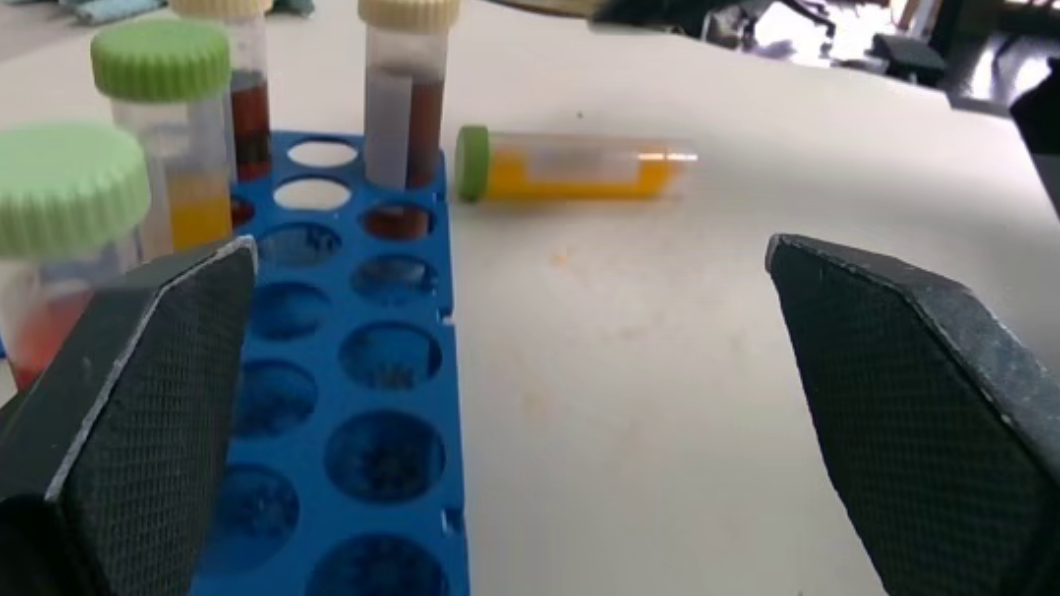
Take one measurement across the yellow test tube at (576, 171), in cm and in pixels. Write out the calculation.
Real size ~ 3.0 cm
Edges: (576, 136), (576, 199)
Apparent size = 199 - 136 = 63 px
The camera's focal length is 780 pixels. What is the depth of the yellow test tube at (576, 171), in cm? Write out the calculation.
Depth = focal length * real size / apparent size = 780 * 3.0 / 63 = 37.1 cm
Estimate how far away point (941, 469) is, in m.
0.07
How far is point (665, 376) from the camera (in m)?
0.27
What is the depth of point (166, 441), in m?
0.07
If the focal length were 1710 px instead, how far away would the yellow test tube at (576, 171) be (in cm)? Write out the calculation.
Depth = focal length * real size / apparent size = 1710 * 3.0 / 63 = 81.4 cm
